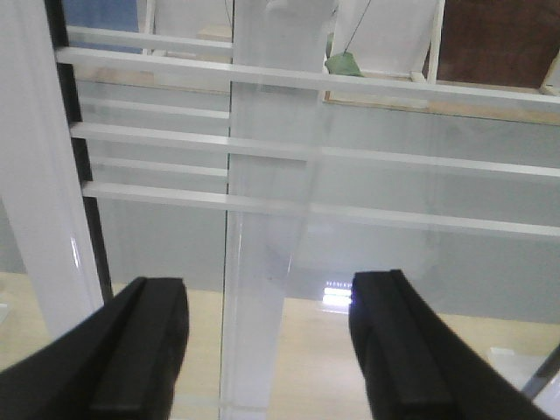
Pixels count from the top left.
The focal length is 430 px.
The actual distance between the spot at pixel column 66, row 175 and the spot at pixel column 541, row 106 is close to 420 millimetres.
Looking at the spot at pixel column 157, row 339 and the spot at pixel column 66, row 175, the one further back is the spot at pixel column 66, row 175.
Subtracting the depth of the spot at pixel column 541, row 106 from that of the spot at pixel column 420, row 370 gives -277 millimetres.
